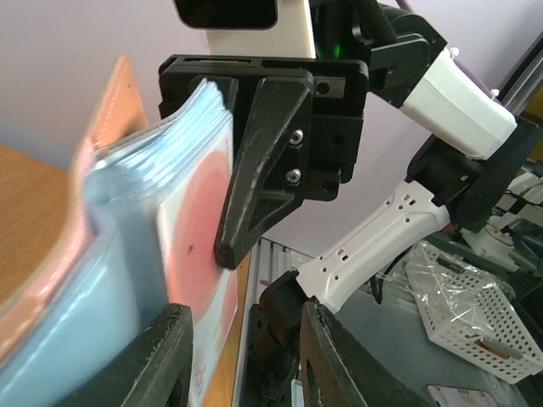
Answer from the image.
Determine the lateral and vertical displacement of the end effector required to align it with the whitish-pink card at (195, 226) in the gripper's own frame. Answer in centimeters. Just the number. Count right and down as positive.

-1.4, -2.2

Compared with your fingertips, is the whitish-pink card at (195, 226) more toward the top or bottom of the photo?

top

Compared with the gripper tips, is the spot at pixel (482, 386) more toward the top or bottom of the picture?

bottom

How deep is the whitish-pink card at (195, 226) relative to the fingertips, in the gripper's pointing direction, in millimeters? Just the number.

13

